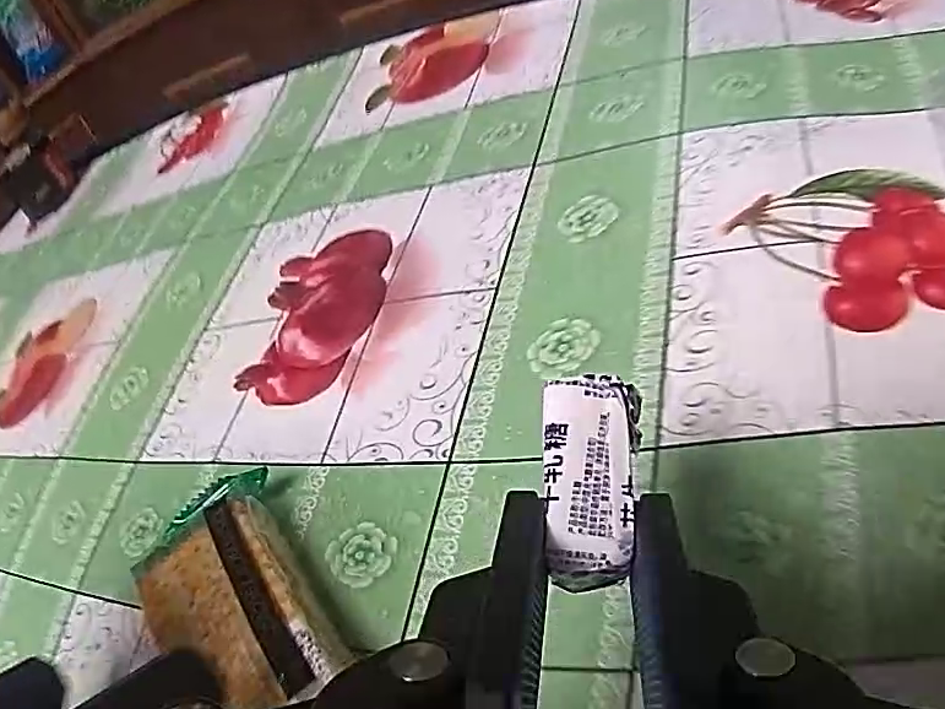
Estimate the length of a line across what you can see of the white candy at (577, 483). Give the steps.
Actual size: about 1.4 cm
Edges: (542, 483), (638, 484)
Size in the image = sqrt((638 - 542)^2 + (484 - 483)^2) = 96 px
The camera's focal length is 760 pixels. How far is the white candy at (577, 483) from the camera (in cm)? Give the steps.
Distance = focal length * actual size / size in the image = 760 * 1.4 / 96 = 11.1 cm
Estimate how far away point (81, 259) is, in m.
0.404
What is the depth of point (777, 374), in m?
0.194
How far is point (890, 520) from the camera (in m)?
0.157
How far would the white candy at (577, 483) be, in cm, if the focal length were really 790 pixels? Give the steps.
Distance = focal length * actual size / size in the image = 790 * 1.4 / 96 = 11.5 cm
